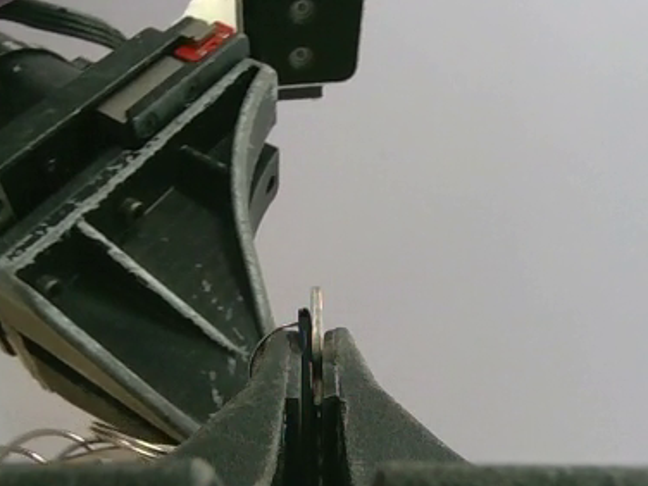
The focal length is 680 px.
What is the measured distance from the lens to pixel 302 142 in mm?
740

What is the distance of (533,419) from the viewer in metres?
0.666

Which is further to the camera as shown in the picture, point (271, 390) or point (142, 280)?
point (142, 280)

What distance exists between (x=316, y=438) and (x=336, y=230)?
64.1 cm

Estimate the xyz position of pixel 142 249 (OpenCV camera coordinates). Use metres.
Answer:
(-0.044, 0.002, 0.164)

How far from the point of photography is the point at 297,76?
0.235 meters

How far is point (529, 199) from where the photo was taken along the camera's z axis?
2.263 feet

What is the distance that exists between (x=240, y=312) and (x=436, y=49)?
0.621m

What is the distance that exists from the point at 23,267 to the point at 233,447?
0.287 feet

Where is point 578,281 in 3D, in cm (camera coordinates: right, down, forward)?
(25.2, 3.9, 67.2)

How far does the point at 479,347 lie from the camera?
2.243 feet

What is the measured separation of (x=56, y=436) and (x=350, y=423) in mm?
722

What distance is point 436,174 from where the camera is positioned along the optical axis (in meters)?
0.710

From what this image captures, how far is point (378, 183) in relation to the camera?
0.721 m

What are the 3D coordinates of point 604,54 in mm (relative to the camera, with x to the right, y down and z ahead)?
(283, -190, 690)

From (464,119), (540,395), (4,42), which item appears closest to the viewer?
(4,42)

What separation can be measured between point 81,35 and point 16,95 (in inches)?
1.69

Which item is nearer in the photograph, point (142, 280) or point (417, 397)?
point (142, 280)

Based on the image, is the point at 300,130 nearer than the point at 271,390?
No

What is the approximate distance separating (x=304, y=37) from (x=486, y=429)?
54.2 centimetres

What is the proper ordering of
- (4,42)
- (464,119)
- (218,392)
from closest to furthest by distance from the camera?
1. (218,392)
2. (4,42)
3. (464,119)

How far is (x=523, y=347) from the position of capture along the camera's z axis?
676 mm

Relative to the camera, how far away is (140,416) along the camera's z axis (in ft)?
0.503
